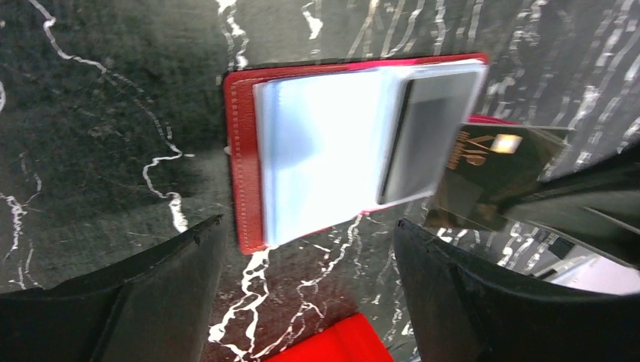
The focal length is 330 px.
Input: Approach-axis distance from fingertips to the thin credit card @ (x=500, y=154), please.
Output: 4.2 centimetres
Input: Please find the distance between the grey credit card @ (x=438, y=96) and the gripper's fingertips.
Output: 10.4 centimetres
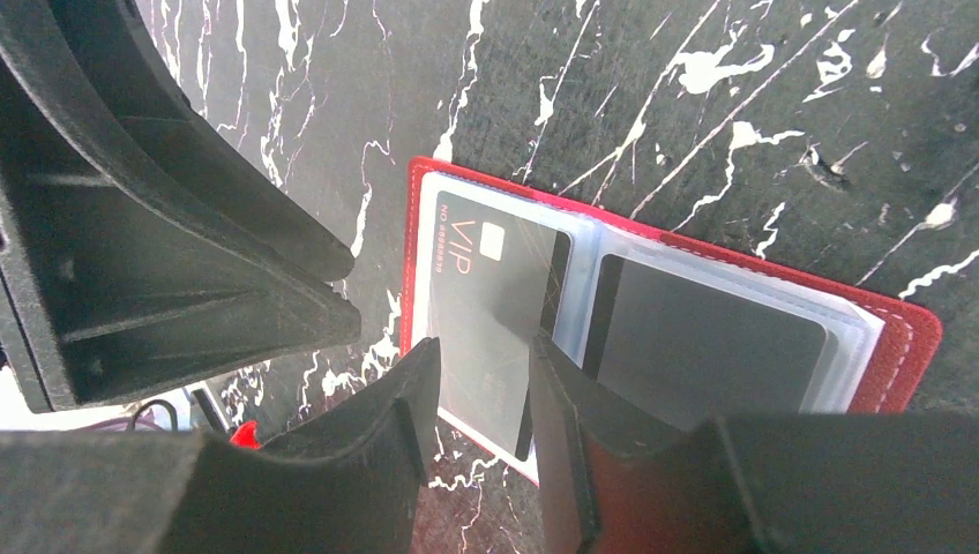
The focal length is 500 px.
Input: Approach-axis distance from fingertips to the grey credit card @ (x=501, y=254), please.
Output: 2.8 centimetres
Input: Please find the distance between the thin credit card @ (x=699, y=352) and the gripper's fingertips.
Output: 6.0 centimetres
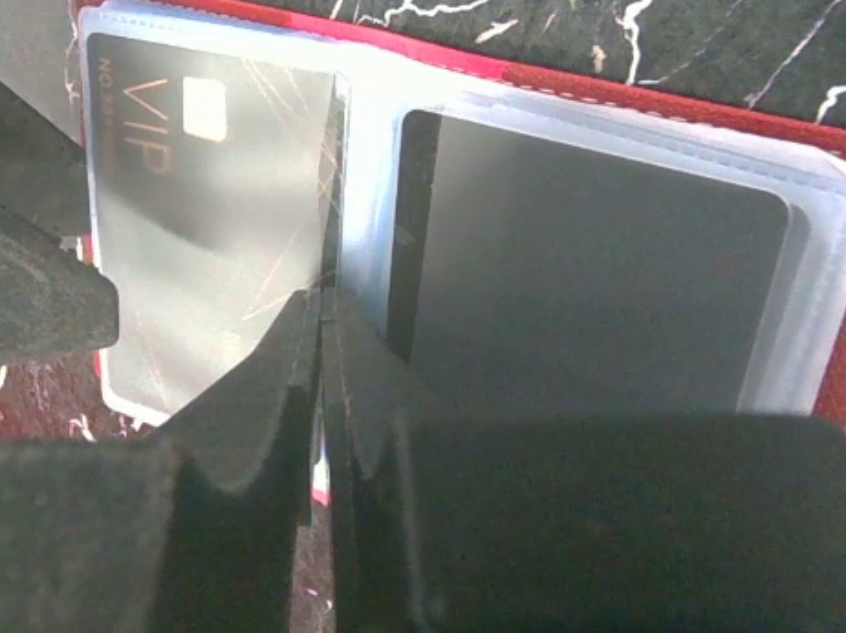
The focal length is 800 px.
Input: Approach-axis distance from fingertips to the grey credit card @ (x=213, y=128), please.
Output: 2.5 centimetres
